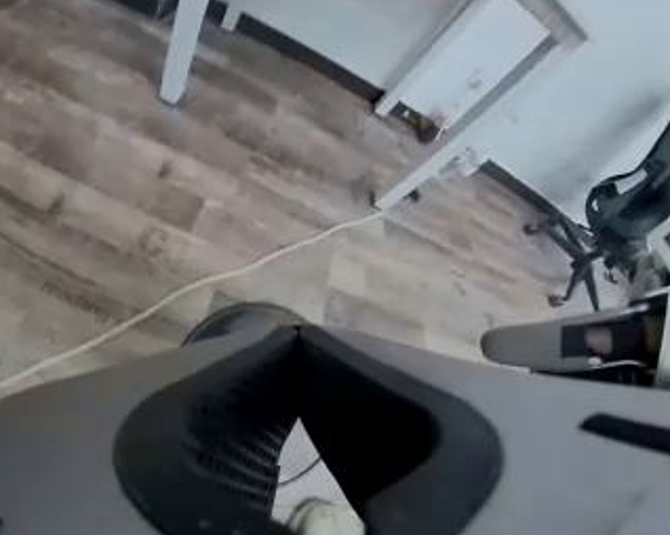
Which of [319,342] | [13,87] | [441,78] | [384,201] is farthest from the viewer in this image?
[441,78]

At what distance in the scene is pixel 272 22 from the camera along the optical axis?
3.145 feet

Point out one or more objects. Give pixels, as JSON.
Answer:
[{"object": "wastebasket", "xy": [224, 321]}]

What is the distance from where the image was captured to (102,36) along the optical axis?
0.65 m

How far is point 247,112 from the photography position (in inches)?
34.63

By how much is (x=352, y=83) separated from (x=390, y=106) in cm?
19.4

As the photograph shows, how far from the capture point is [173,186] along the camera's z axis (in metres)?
0.68

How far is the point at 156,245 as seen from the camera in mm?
621

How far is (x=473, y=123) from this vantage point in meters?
0.71

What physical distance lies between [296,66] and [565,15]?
3.218 feet

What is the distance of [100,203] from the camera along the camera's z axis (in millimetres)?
567

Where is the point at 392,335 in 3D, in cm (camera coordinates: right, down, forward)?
(15.7, 18.9, 89.8)

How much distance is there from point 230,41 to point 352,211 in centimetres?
80.8

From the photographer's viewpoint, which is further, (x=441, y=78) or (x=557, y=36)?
(x=441, y=78)

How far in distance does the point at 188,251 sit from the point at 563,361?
0.67 metres

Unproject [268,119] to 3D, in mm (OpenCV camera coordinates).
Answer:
(-209, -470, 919)

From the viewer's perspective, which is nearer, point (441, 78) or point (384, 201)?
point (384, 201)

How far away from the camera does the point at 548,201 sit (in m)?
1.76
